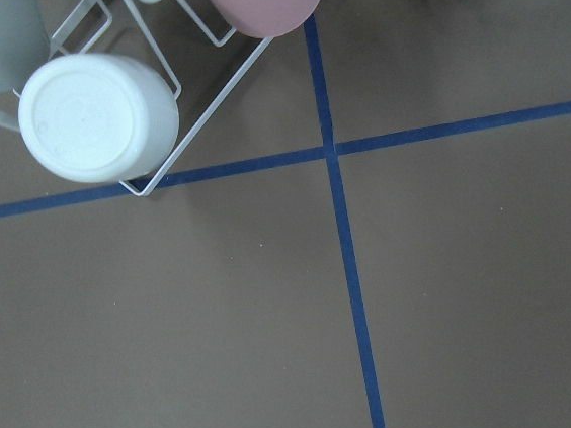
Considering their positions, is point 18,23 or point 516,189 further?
point 516,189

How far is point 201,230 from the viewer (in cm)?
37.7

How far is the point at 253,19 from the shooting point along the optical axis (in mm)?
289

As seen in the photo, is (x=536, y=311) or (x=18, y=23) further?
(x=536, y=311)

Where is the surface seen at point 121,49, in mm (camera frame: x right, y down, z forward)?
(-129, -131, 376)

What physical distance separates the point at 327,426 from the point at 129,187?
9.76 inches

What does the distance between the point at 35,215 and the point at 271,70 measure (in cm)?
22.2

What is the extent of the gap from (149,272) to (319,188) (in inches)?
5.98

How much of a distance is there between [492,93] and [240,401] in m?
0.317

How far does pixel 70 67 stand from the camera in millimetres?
211

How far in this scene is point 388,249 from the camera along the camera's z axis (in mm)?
374

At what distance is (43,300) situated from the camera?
0.381m

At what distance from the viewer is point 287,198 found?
376 millimetres

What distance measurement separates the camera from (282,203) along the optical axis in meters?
0.376

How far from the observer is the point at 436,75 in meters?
0.371

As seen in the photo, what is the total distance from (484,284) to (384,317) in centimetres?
8.4

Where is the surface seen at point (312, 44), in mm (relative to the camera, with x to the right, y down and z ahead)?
(21, -134, 373)

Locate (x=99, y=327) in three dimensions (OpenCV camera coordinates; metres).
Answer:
(-0.150, 0.091, 0.381)

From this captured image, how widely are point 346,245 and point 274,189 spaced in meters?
0.073

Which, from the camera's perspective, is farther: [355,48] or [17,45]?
[355,48]

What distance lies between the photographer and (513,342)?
37.3 centimetres
